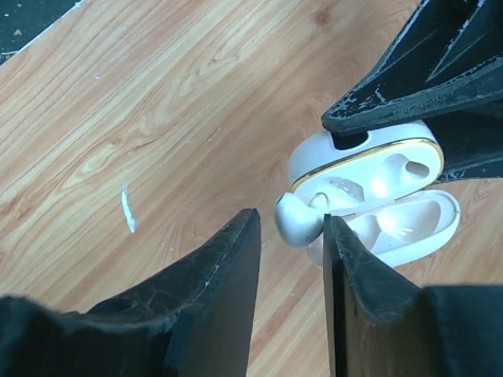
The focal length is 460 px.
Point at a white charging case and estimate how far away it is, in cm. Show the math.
Position in the image: (370, 177)
Edge pixels: (357, 145), (397, 265)
Apparent span = √((397 − 357)² + (265 − 145)²) = 126 px
Actual span ≈ 4.2 cm
Depth = focal length × actual span ÷ apparent span = 460 × 4.2 ÷ 126 = 15.3 cm
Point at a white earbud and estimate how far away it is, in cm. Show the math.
Position in the image: (298, 215)
Edge pixels: (301, 200), (301, 247)
Apparent span = 247 − 200 = 47 px
Actual span ≈ 1.5 cm
Depth = focal length × actual span ÷ apparent span = 460 × 1.5 ÷ 47 = 14.7 cm
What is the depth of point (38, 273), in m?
0.278
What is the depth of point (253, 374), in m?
0.370
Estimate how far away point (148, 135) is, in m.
0.304
